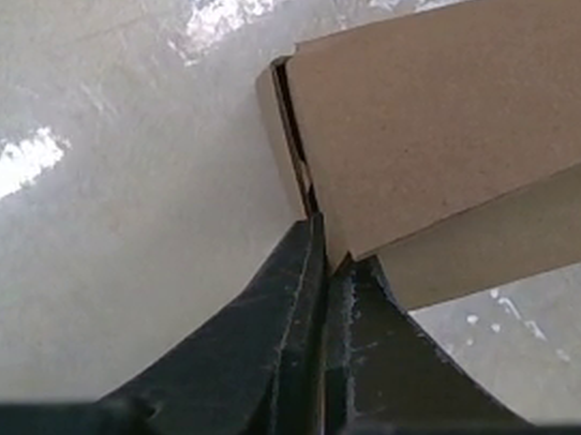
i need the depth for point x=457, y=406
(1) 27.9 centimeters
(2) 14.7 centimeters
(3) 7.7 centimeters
3
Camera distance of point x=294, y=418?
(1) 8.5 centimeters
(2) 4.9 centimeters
1
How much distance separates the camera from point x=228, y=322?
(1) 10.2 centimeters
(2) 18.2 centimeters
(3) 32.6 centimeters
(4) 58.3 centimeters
1
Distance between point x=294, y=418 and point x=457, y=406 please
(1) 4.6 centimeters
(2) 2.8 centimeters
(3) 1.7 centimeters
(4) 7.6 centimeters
3
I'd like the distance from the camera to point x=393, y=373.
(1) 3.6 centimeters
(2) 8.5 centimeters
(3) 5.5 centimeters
2
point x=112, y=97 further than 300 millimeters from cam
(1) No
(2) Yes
1
